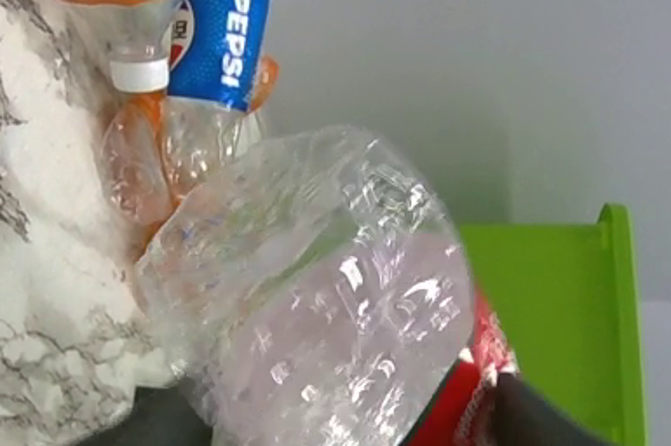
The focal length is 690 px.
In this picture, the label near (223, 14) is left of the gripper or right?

left

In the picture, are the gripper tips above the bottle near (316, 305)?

no

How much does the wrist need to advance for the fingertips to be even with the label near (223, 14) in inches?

11.4 in

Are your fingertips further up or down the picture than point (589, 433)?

up

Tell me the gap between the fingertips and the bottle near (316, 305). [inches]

1.5 in

